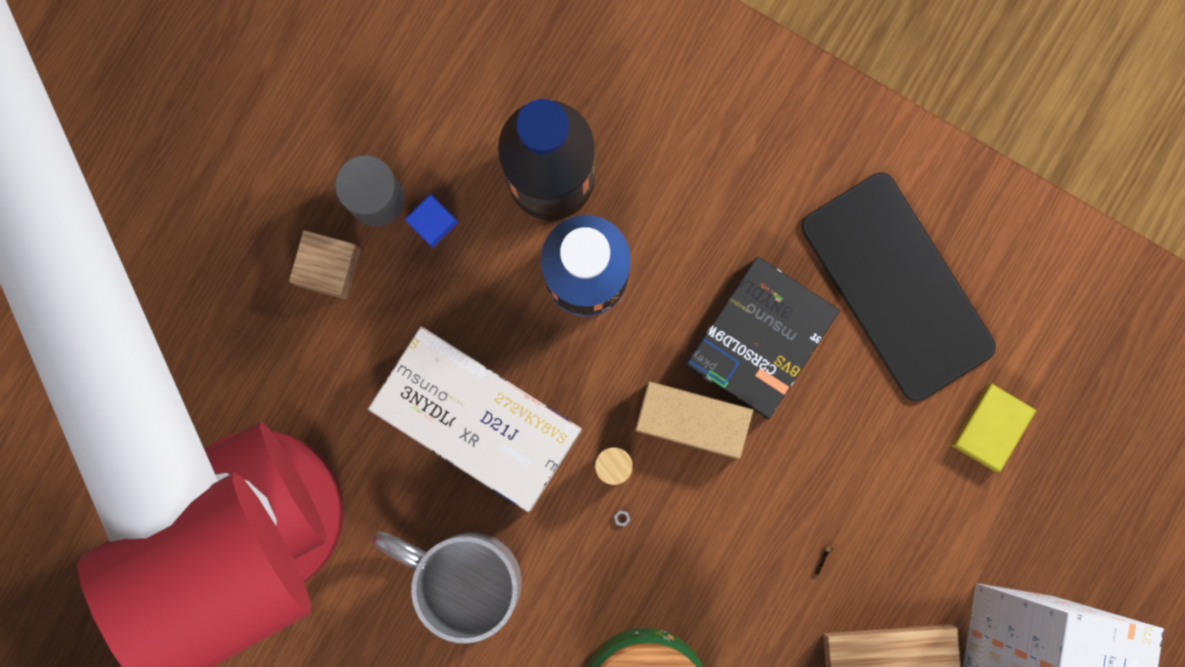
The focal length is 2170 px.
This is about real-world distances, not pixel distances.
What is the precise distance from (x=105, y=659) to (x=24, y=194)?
0.426 metres

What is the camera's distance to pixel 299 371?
1.478 metres

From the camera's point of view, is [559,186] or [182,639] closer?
[182,639]

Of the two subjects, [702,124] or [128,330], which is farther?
[702,124]

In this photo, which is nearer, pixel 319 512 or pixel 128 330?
pixel 128 330

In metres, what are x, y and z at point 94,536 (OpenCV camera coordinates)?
(-0.338, 0.137, 1.471)

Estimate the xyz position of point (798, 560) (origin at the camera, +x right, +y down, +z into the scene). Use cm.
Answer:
(14.0, 15.4, 147.0)

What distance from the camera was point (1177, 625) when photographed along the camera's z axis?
1.467 metres

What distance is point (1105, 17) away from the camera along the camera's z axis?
2.330 metres

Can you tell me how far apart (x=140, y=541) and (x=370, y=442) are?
0.374 meters

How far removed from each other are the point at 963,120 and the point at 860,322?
0.906 metres

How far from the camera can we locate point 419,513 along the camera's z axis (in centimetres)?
147.2

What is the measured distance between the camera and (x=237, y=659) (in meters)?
1.466

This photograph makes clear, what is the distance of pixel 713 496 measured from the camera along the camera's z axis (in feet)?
4.830

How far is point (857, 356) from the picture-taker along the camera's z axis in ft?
4.848

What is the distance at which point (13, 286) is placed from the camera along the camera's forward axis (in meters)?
1.157

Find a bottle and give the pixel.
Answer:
(586,265)

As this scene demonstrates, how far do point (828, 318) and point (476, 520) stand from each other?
27.4cm
